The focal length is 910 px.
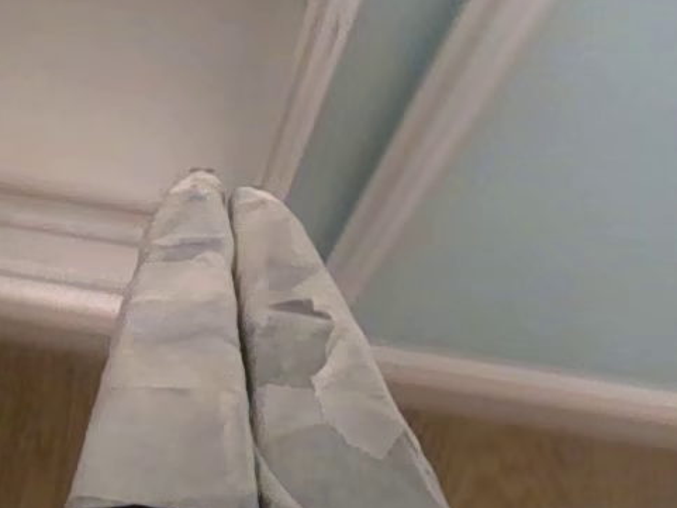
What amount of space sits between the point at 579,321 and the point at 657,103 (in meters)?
0.25

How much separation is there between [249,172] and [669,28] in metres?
0.44

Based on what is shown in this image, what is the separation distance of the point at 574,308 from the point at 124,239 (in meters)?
0.33

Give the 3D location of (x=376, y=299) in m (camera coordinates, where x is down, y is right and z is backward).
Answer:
(0.031, 0.022, -0.640)

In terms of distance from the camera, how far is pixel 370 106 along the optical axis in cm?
50.3

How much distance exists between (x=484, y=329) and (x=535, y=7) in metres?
0.35

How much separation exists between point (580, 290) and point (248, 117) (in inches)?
12.90

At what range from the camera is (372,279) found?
61.3cm

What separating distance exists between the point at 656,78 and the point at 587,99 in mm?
28

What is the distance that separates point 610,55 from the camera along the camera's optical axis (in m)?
0.41

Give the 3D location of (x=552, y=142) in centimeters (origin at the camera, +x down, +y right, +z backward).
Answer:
(-5.4, 10.0, -47.1)

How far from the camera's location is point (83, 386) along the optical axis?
0.75 metres

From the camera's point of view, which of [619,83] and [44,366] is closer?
[619,83]

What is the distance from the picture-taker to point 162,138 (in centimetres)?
77.4

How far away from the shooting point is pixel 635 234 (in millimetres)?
551

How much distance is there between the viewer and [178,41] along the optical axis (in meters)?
0.81

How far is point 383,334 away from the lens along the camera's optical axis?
701 millimetres

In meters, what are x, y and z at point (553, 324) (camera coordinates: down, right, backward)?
(0.049, 0.143, -0.670)

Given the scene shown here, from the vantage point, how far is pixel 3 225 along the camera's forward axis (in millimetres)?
712
